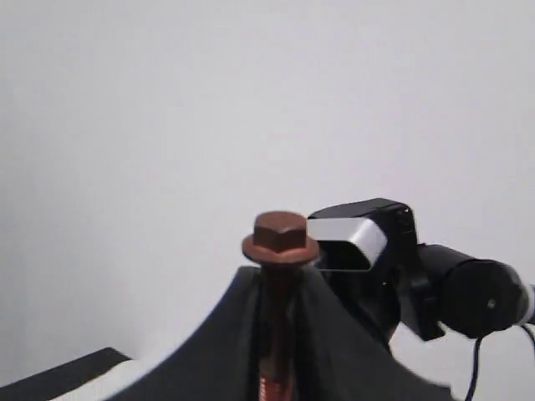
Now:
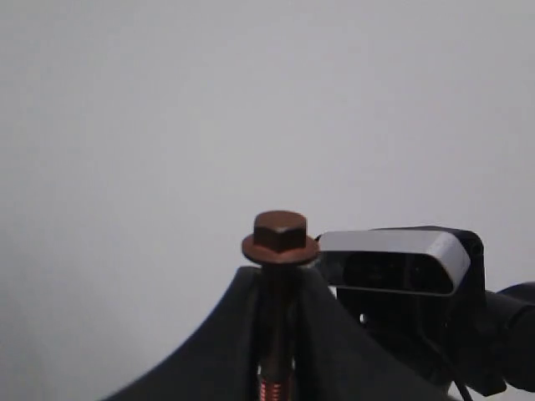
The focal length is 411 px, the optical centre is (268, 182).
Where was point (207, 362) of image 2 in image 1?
on the gripper
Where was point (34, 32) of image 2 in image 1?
out of view
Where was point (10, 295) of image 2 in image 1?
out of view
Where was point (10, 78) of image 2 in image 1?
out of view
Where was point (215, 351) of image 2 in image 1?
on the gripper
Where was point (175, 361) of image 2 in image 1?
on the gripper
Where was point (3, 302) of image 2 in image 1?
out of view
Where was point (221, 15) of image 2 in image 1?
out of view
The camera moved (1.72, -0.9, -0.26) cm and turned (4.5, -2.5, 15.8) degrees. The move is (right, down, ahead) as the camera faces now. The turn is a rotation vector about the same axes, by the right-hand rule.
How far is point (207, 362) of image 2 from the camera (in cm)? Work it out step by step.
In image 1: it moves with the camera, so can't triangulate
Depth: about 7.0 cm
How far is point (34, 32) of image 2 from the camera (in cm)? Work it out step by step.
In image 1: out of view, so can't triangulate
Depth: about 64.9 cm
